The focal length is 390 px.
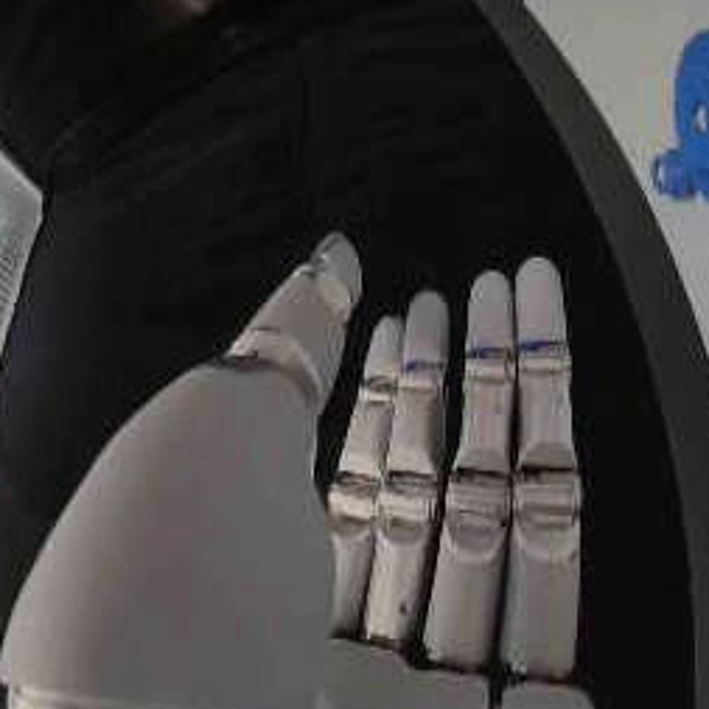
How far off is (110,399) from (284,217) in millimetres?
514

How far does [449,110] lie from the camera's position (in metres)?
0.748

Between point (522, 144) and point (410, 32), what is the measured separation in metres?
0.404

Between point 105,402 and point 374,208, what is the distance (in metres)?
0.686

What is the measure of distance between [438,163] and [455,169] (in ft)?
0.113

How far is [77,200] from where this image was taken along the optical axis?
3.591 ft

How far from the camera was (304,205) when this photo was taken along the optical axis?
0.769 metres

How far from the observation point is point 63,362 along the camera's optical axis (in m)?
0.843

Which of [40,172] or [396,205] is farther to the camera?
[40,172]

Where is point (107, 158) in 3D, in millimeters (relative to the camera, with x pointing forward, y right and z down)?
(1107, -837, -589)

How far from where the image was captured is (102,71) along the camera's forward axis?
3.176ft

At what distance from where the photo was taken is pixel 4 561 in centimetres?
69.8

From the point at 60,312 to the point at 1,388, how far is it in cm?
34.7

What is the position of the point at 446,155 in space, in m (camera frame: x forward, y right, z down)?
(0.715, 0.186, -0.311)

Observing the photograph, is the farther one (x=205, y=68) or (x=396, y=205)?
(x=205, y=68)

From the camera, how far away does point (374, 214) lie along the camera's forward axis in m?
0.714

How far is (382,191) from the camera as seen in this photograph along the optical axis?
0.727 metres

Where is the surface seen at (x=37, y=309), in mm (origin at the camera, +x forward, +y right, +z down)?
(968, -1023, -153)

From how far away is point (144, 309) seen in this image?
0.808m

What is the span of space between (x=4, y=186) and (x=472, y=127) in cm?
161.7
